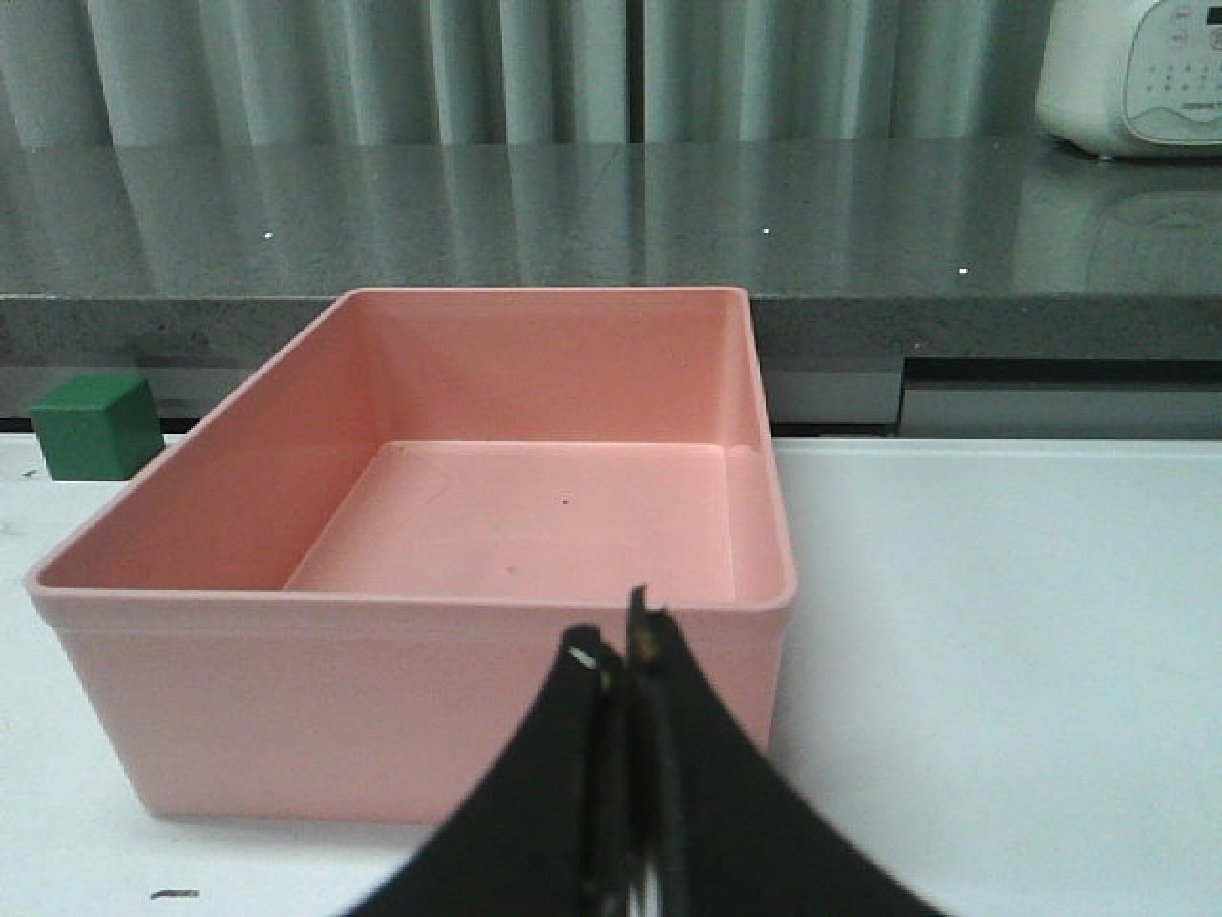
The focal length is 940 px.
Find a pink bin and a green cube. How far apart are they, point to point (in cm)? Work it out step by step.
Pink bin: pixel (316, 610), depth ≈ 29.0 cm
Green cube: pixel (96, 425), depth ≈ 56.7 cm
Offset in the image plane ≈ 22.3 cm
Depth offset = 56.7 − 29.0 = 27.7 cm
Total distance = √(offset in the image plane² + depth offset²) = √(22.3² + 27.7²) = 35.6 cm
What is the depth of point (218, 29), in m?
1.16
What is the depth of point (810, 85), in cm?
114.1
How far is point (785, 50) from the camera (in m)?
1.12
